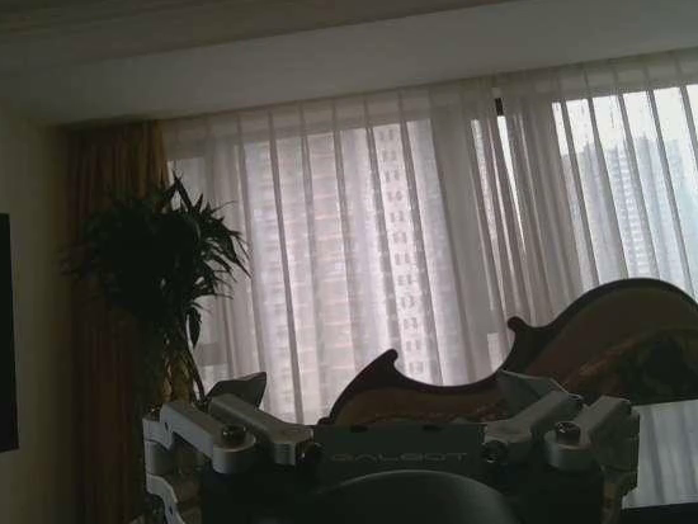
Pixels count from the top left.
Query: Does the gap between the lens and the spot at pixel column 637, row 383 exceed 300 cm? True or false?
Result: false
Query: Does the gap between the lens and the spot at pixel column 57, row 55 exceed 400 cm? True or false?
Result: false
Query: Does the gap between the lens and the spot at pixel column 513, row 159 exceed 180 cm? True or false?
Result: true
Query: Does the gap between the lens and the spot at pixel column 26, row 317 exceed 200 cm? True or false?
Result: true
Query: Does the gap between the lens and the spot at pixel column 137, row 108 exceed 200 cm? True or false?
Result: true
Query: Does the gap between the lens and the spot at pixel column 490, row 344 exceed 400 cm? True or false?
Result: false
